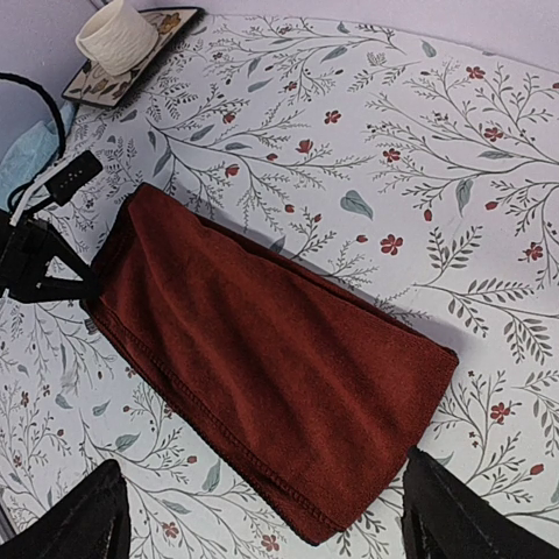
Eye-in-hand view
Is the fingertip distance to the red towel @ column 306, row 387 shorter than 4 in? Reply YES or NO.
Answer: NO
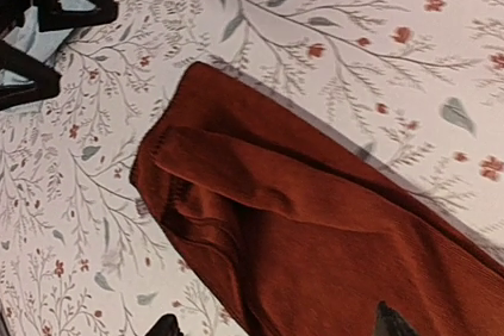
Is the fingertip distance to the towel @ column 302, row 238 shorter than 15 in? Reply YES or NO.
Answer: YES
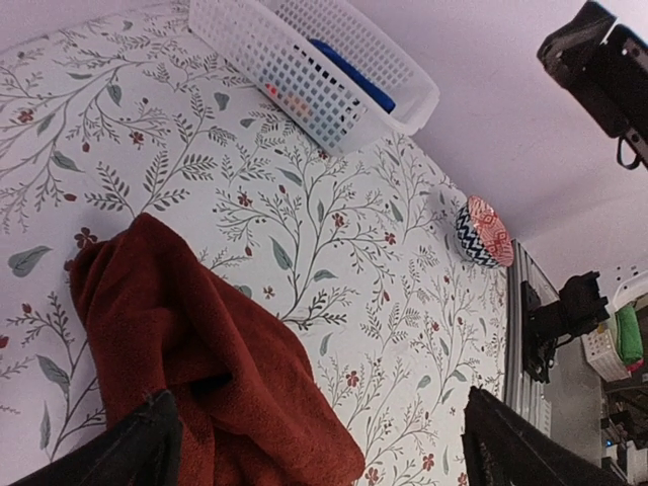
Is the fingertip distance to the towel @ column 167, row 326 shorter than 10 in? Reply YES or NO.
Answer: YES
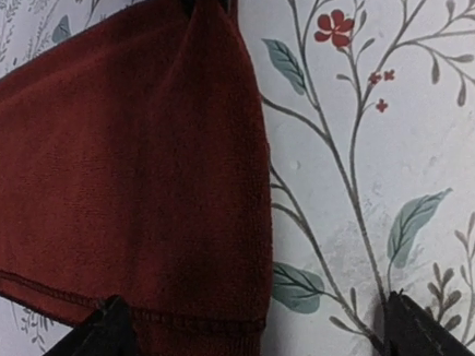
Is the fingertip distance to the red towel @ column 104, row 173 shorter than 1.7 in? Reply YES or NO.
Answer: NO
